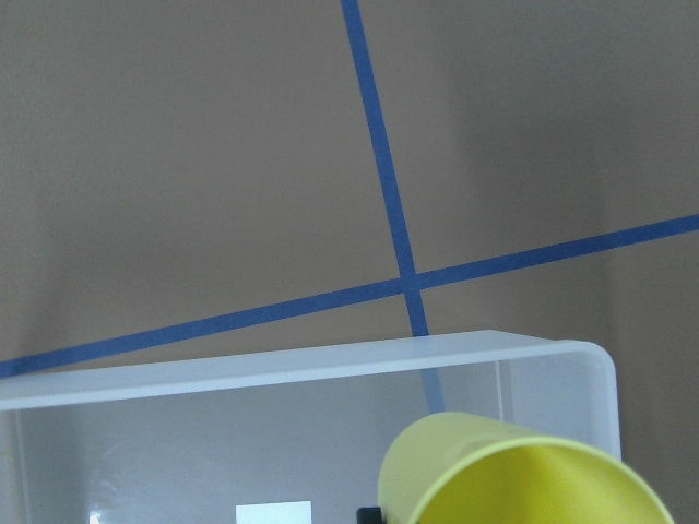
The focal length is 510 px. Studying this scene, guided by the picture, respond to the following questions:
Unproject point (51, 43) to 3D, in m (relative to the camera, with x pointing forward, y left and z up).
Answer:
(0.298, 0.176, 0.131)

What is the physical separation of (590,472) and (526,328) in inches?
4.58

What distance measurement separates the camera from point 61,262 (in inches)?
11.81

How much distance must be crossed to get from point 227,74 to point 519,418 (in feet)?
0.89

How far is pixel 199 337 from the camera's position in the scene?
1.003 ft

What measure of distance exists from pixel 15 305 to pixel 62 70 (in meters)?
0.14

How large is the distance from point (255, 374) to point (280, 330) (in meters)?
0.10

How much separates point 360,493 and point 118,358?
0.17 metres

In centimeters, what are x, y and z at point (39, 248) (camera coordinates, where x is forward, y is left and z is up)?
(29.9, 18.3, 1.0)

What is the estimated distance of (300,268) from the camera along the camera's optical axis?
0.31 m

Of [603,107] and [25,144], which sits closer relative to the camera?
[25,144]

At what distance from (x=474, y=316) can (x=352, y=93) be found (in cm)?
15.6

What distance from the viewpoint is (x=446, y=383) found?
313mm

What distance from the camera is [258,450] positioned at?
1.006ft

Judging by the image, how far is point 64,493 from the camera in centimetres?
29.9

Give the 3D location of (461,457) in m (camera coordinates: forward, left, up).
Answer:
(0.199, -0.044, -0.076)

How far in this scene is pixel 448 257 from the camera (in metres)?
0.31

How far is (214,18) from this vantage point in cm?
30.4

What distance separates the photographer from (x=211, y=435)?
12.01 inches
